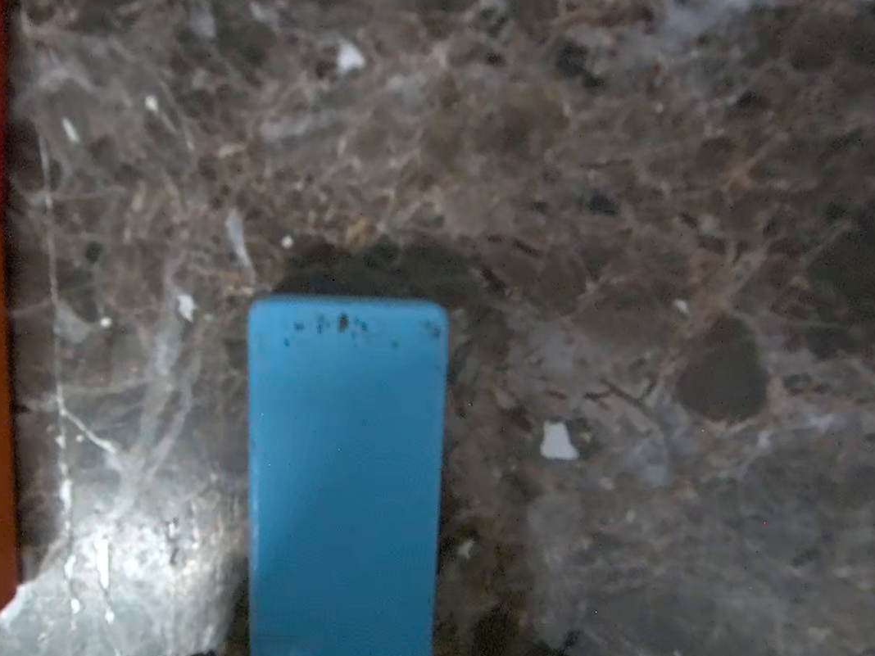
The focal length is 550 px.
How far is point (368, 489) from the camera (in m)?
0.082
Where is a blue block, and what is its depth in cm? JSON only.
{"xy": [345, 359], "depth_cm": 7.8}
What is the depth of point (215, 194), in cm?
8.8
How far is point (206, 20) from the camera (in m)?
0.084
